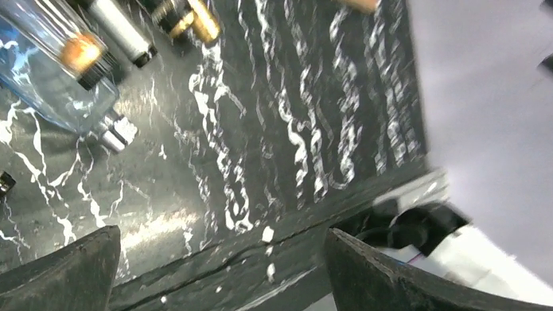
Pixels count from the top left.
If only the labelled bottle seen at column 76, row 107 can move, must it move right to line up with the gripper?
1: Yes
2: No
1

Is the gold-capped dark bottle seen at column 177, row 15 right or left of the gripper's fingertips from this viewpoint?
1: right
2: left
2

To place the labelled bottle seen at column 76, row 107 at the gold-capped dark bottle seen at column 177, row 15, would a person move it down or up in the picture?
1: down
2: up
2

